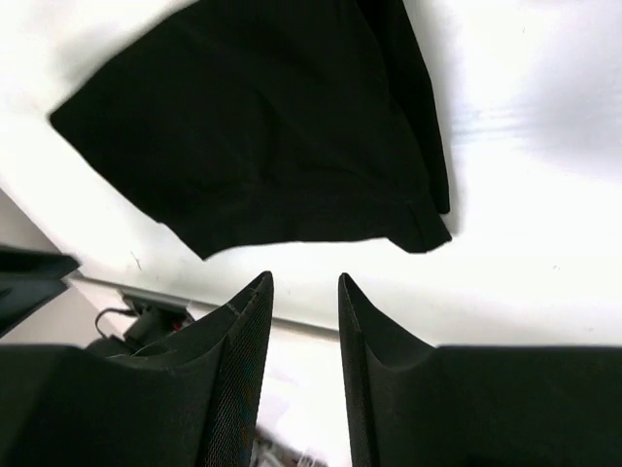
How far does the clothing seen at <258, 122> sit to either side of the jaws, in cm? Roughly is fine.

Close to 4 cm left.

would 7 cm of forward travel leave the gripper short of the clothing seen at <258, 122>

Yes.

